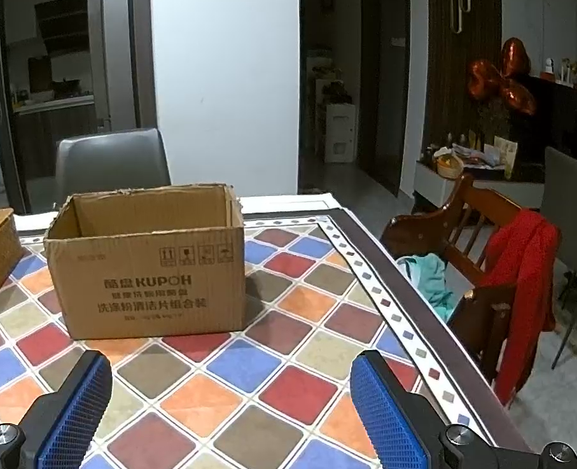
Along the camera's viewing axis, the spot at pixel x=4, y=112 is 1.37 meters out.
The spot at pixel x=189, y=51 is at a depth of 1.40 meters.
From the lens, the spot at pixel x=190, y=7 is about 1.32 meters away.
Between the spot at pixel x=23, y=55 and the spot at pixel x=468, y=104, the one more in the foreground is the spot at pixel x=468, y=104.
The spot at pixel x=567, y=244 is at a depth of 1.26 meters.
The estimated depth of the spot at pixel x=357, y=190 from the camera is 3.18 meters.
